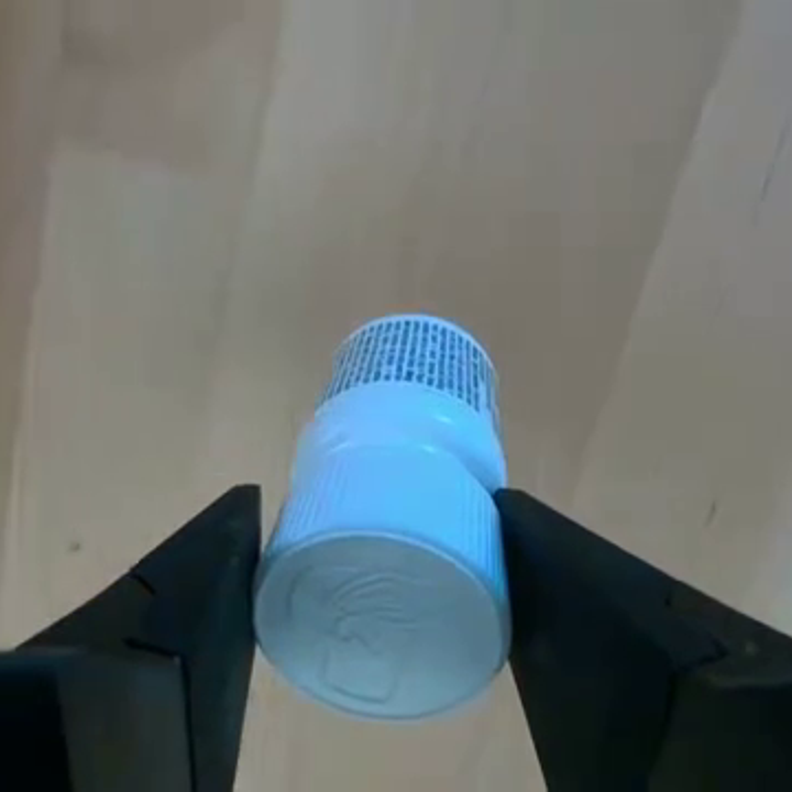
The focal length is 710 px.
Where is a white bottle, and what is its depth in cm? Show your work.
Pixel: (381, 575)
Endpoints: (280, 517), (496, 517)
Size in the image = 496 - 280 = 216 px
True size ≈ 2.9 cm
Depth = focal length × true size / size in the image = 710 × 2.9 / 216 = 9.5 cm
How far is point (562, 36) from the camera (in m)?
0.153
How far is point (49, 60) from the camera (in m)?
0.162
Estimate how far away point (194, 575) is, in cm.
7.5
